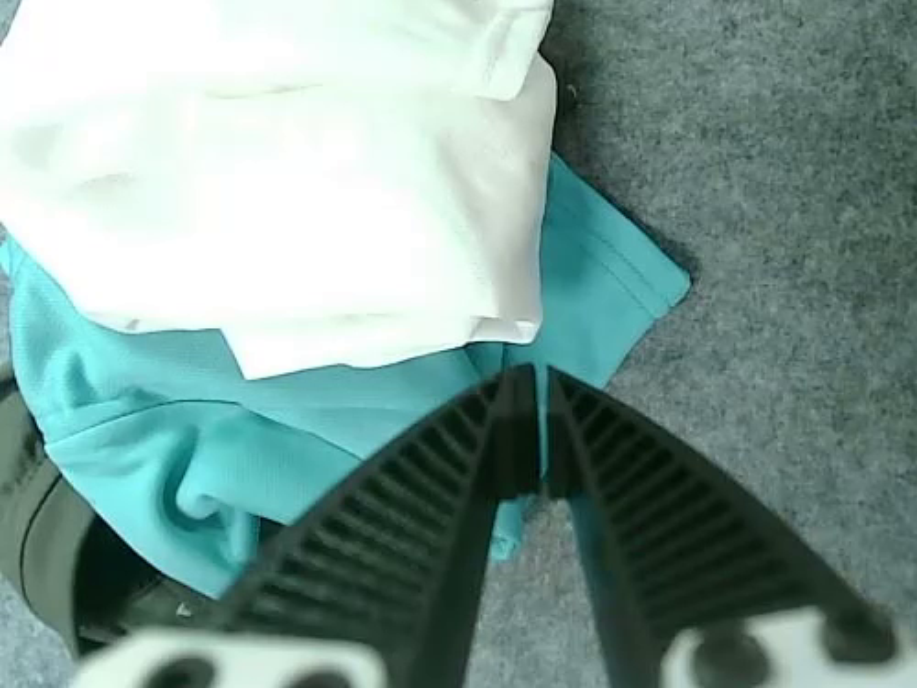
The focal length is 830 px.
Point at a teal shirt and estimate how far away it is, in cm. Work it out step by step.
Pixel: (186, 450)
Endpoints: (41, 428), (636, 339)
Span in pixels = √((636 - 41)² + (428 - 339)²) = 602 px
Real span ≈ 16.7 cm
Depth = focal length × real span / span in pixels = 830 × 16.7 / 602 = 23.0 cm
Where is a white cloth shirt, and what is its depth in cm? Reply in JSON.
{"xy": [276, 123], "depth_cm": 20.5}
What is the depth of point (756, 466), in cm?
27.0
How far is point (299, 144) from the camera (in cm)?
20.4
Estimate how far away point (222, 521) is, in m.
0.234
